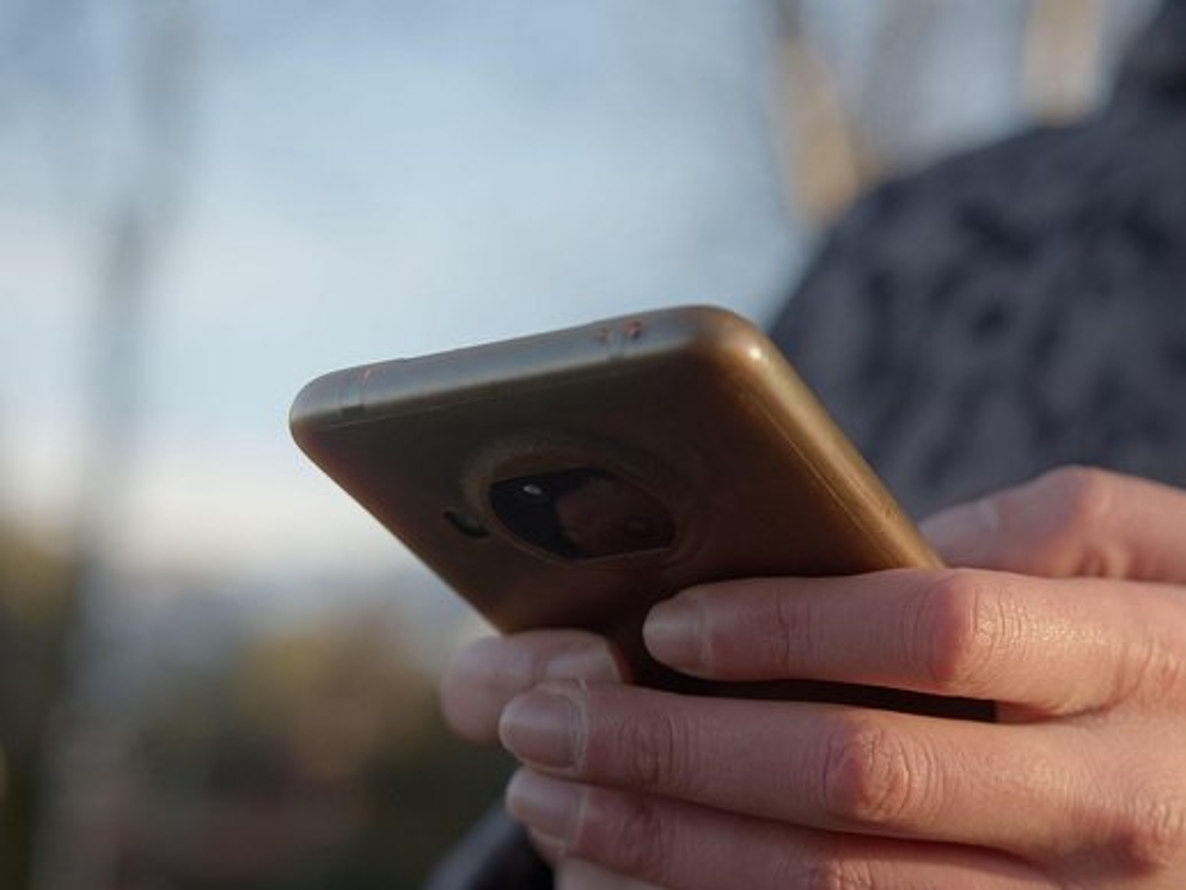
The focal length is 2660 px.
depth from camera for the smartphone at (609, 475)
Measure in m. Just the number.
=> 0.415
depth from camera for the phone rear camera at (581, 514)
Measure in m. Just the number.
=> 0.428
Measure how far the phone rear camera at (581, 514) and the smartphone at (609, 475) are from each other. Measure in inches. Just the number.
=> 0.6
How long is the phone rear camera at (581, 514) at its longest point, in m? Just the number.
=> 0.030
